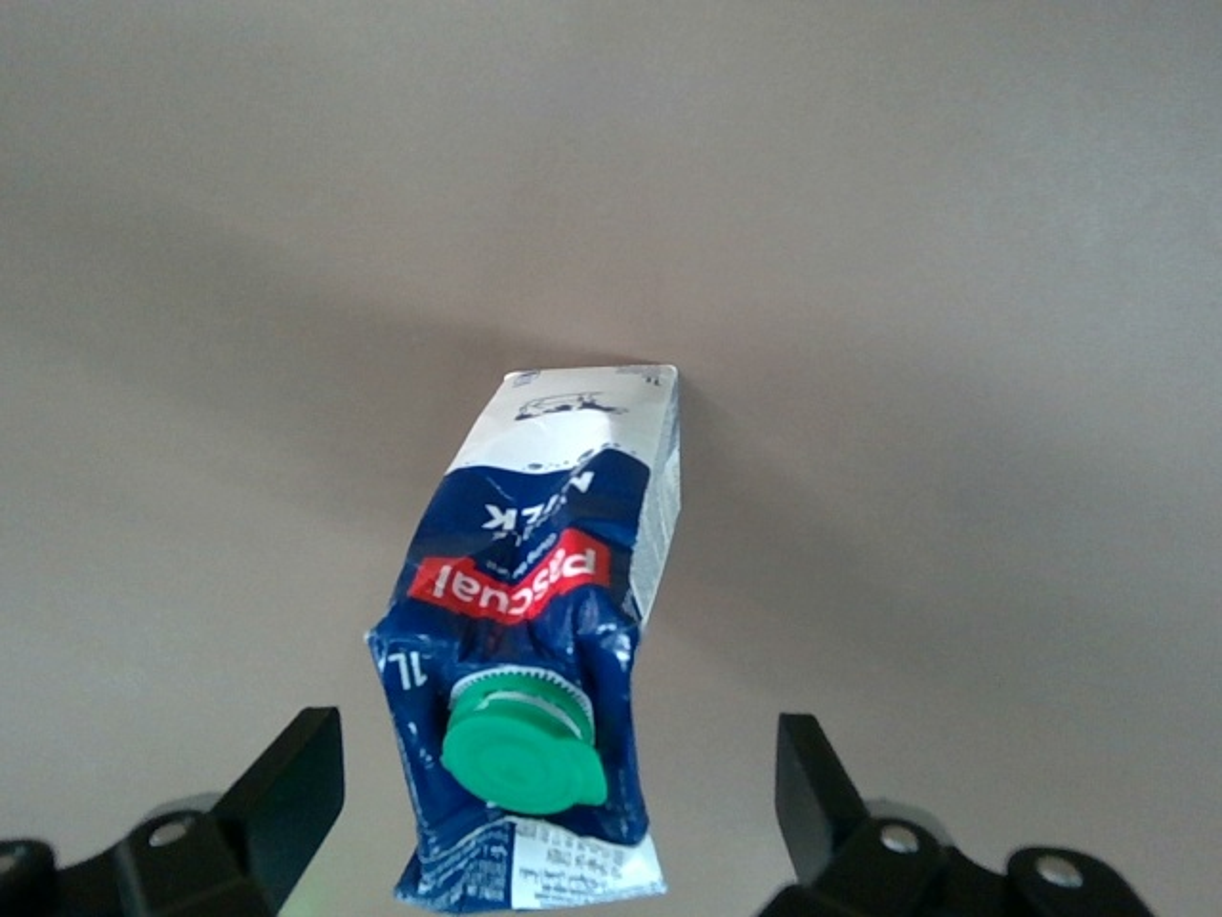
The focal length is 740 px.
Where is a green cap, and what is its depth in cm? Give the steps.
Position in the image: (520, 753)
Edge pixels: (441, 758), (592, 726)
Size in the image = √((592 - 441)² + (758 - 726)²) = 154 px
Real size ≈ 3.2 cm
Distance = focal length × real size / size in the image = 740 × 3.2 / 154 = 15.4 cm
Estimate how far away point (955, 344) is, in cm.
29.9
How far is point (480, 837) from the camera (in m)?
0.163
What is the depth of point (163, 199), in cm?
30.3
